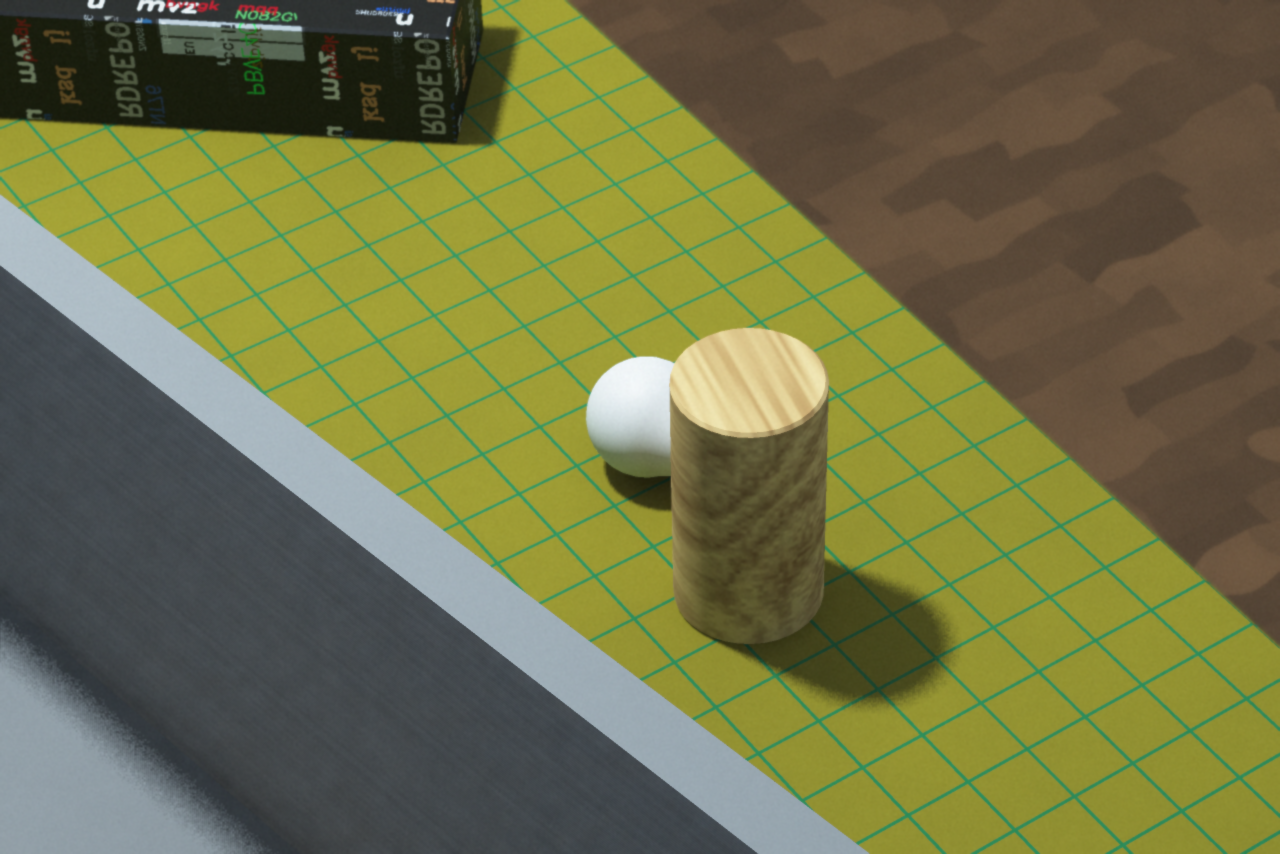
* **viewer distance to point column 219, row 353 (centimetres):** 82.2
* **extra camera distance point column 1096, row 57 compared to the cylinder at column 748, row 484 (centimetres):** 152.6
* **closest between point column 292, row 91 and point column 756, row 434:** point column 756, row 434
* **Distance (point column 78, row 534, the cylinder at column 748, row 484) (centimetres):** 14.1
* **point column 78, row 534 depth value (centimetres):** 70.7
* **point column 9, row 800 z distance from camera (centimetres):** 71.8
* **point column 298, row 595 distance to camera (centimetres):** 63.9
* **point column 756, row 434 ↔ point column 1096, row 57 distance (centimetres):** 157.9
